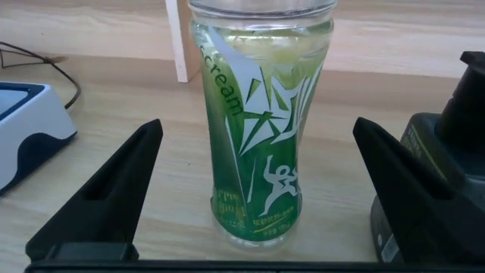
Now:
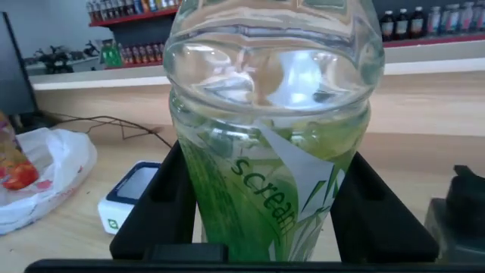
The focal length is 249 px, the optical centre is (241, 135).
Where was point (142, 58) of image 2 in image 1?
out of view
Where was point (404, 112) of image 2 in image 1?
[361, 42]
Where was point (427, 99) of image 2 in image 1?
[389, 25]
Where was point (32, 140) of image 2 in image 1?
out of view
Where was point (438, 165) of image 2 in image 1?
[394, 101]
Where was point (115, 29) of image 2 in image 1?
out of view
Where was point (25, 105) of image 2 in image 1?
out of view
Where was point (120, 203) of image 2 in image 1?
out of view
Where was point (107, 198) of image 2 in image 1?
out of view
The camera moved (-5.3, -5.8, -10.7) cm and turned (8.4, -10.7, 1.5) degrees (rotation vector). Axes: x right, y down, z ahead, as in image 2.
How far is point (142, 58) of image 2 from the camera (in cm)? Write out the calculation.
Match in image 1: out of view, so can't triangulate
Depth ≈ 218.0 cm
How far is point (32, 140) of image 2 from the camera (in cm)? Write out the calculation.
Match in image 1: out of view, so can't triangulate
Depth ≈ 59.9 cm
